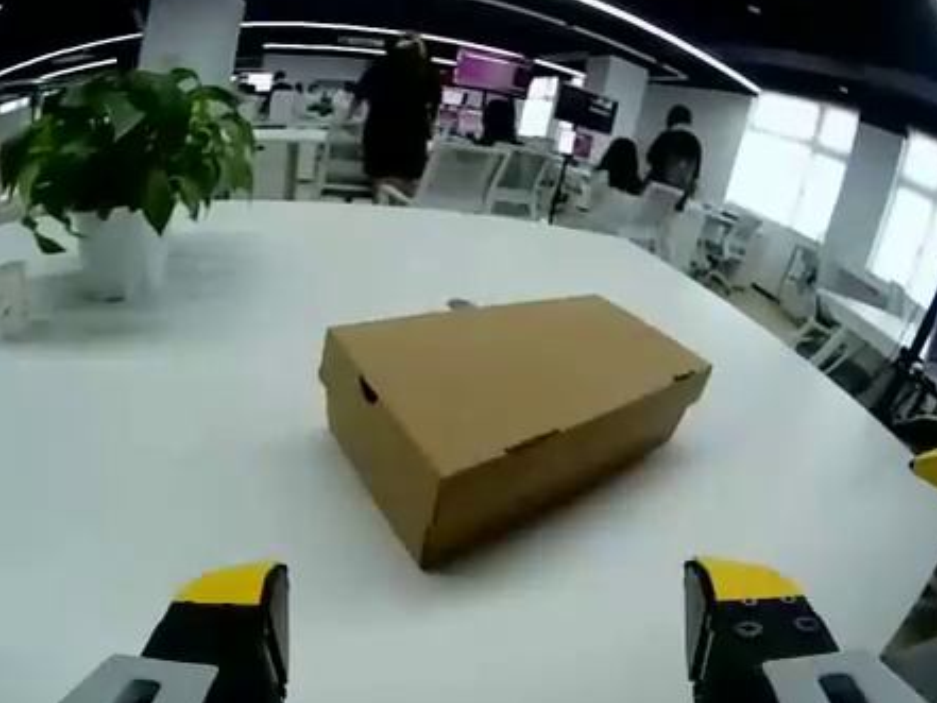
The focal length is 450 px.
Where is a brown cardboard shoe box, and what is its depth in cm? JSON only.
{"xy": [481, 415], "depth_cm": 25.1}
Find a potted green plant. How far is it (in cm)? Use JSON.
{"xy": [130, 173], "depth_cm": 32.4}
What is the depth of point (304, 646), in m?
0.19
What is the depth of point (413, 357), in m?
0.29
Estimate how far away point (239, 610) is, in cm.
7.6
